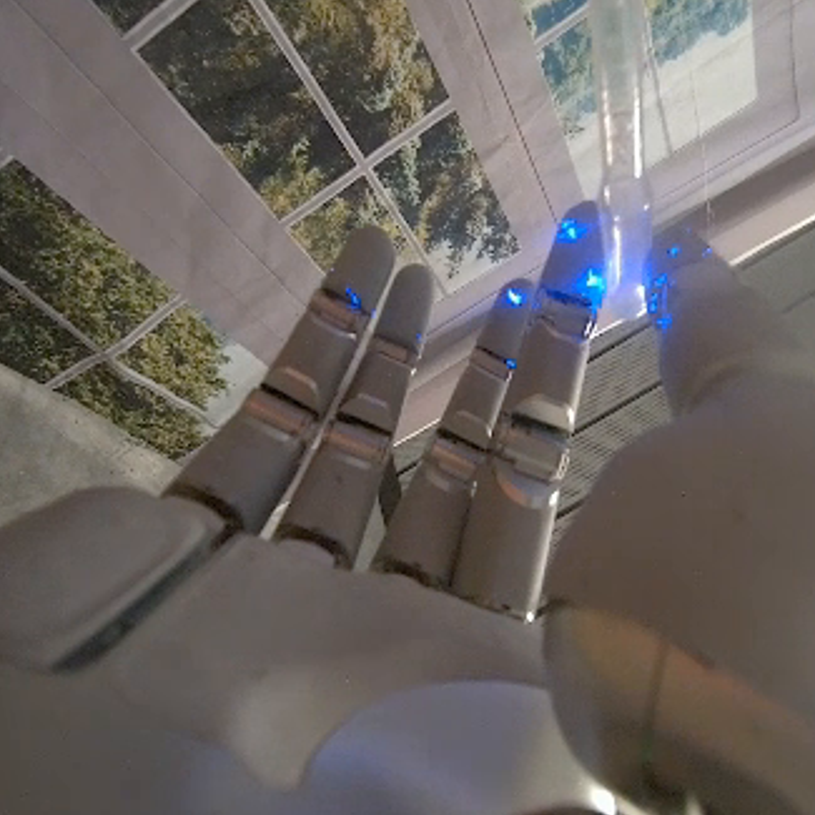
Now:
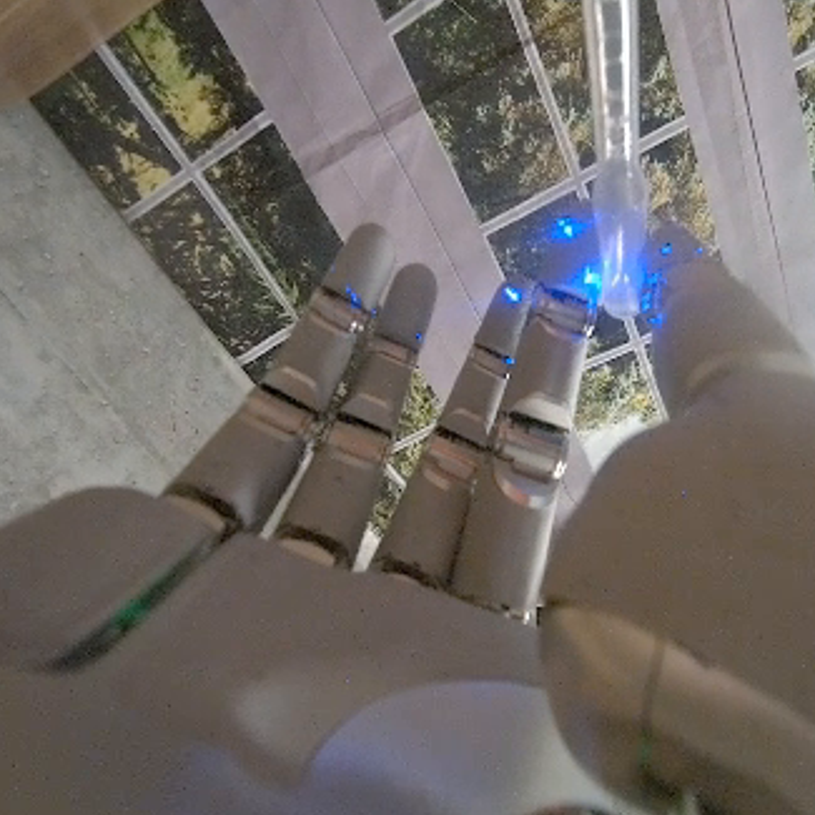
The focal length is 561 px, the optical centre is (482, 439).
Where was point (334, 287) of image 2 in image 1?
moved
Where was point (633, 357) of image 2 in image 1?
[364, 184]
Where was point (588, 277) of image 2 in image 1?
moved
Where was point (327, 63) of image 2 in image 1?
out of view
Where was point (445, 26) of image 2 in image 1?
out of view
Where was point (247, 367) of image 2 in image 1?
out of view
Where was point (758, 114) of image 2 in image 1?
out of view
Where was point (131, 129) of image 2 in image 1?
out of view
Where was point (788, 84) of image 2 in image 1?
out of view
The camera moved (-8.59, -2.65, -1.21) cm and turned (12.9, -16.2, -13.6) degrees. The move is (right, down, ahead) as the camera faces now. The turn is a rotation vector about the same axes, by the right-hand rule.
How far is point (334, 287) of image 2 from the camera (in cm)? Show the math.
Same point in image 1: it moved, so can't triangulate
Depth ~ 13.1 cm
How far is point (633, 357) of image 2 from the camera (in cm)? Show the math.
Same point in image 1: (364, 184)
Lens distortion: small, but non-square pixels can throw off triangulation
Depth ~ 70.3 cm
